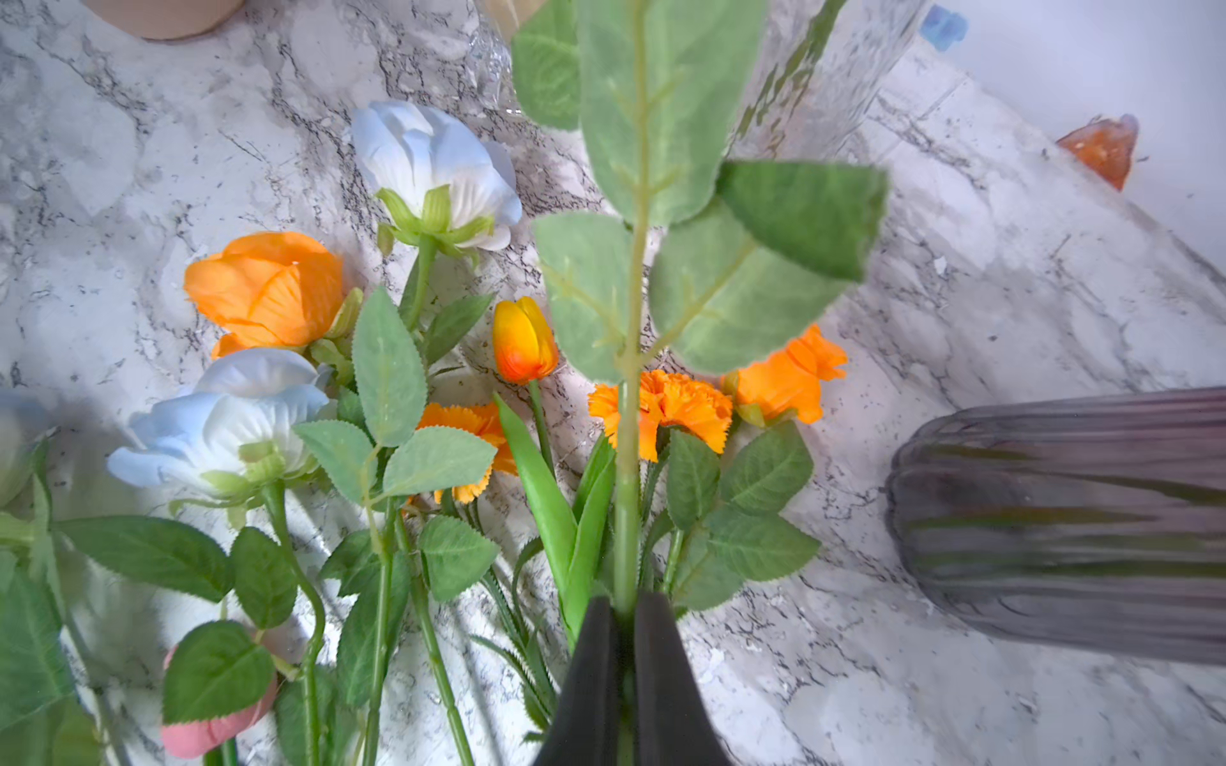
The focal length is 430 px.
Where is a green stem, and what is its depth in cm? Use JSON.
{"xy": [274, 490], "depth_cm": 19.5}
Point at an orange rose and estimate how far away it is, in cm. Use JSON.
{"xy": [776, 384], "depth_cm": 19.8}
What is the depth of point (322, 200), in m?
0.258
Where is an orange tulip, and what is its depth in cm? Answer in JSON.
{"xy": [265, 288], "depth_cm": 20.3}
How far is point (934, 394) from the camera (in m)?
0.251
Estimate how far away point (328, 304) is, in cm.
22.2
